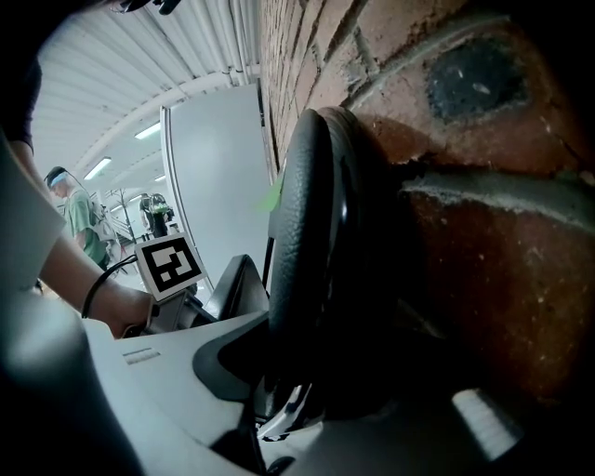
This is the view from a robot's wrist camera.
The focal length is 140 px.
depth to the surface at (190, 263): 13.3cm.
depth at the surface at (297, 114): 19.7cm.
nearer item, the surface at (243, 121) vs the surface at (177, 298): The surface at (177, 298).
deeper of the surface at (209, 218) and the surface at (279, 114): The surface at (209, 218).
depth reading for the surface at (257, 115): 54.8cm.
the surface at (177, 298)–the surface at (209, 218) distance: 68.7cm.
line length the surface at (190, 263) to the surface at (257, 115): 78.1cm.
